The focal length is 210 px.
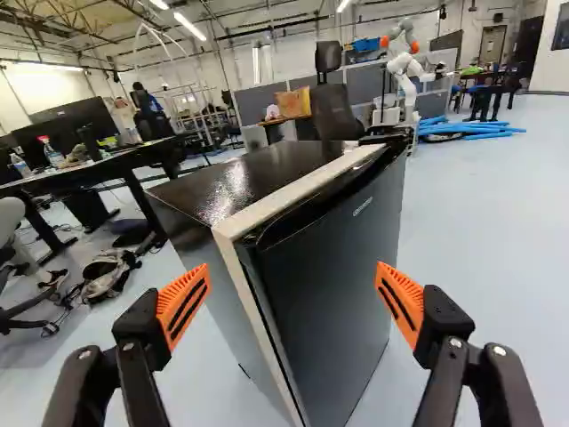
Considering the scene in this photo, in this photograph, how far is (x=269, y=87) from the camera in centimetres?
307.6

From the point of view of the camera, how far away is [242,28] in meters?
5.90

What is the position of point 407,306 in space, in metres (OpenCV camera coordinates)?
(0.071, 0.052, 0.132)

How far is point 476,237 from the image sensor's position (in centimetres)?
130.2

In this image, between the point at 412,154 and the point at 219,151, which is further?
the point at 219,151

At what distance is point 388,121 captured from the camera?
2813 millimetres

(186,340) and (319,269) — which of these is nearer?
(319,269)

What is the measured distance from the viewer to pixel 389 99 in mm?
2996

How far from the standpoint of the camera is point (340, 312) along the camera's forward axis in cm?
42.3

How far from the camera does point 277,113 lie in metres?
3.03

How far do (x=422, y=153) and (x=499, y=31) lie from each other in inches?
286.71

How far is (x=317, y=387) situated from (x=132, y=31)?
7.89m

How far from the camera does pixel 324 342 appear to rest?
0.40m

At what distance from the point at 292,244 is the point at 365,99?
398.1cm

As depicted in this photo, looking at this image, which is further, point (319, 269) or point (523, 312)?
point (523, 312)

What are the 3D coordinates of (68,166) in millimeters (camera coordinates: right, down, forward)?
(-1507, -377, 1383)

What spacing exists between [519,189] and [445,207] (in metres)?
0.68

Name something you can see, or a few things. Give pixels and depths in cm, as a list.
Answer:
- office chair [333, 111]: 160.6 cm
